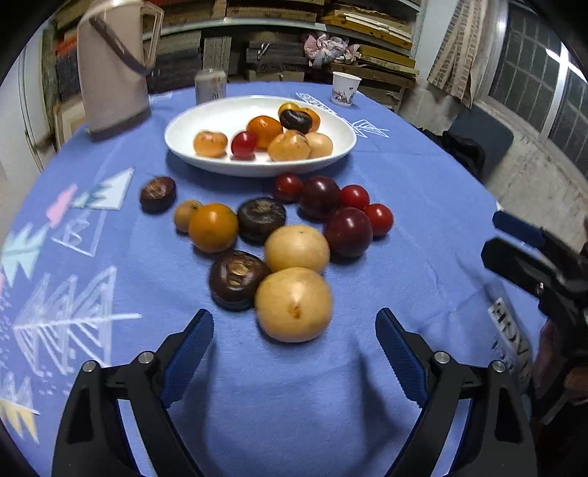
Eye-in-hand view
the spot at [404, 71] depth value	42.5 inches
the spot at [272, 350] depth value	5.2 inches
the spot at [323, 139] depth value	9.4 inches
the spot at [312, 247] depth value	5.8 inches
the spot at [179, 180] depth value	8.8 inches
the spot at [292, 272] depth value	5.0 inches
